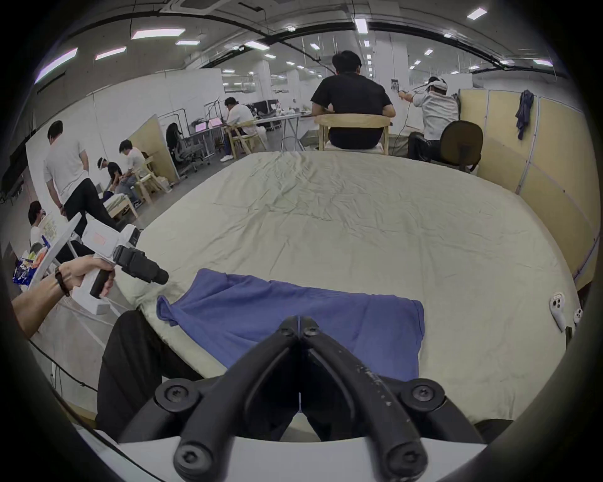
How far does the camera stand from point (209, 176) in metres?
2.56

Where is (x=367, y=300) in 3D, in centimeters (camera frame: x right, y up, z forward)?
(9.7, -8.8, 24.4)

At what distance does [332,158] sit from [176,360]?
1.00 m

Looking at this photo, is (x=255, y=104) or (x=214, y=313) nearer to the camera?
(x=214, y=313)

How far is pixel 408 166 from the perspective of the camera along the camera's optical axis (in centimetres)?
74.7

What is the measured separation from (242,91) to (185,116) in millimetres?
3453

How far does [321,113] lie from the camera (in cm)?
105.8

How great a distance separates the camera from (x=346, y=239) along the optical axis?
1.354 feet

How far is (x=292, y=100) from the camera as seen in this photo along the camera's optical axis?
19.018 feet

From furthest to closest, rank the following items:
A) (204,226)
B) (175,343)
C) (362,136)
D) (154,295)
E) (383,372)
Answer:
(362,136)
(204,226)
(154,295)
(175,343)
(383,372)

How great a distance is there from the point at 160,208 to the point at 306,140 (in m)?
2.16

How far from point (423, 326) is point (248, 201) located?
24.11 inches

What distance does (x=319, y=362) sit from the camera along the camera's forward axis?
0.207ft

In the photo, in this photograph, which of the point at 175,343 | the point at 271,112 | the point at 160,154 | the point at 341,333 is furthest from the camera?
the point at 160,154

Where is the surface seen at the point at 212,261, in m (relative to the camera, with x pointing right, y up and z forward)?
(-0.225, -0.049, 0.411)

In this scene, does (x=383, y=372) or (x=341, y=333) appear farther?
(x=341, y=333)

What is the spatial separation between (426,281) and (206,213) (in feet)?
2.28

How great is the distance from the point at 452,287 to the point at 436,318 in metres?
0.09

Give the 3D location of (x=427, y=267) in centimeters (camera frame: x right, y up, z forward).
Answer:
(27.0, -5.5, 32.1)

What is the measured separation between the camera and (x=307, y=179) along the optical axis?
2.248ft

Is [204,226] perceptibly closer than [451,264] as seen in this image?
No

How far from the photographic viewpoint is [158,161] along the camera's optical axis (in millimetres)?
2397

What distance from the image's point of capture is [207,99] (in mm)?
3899
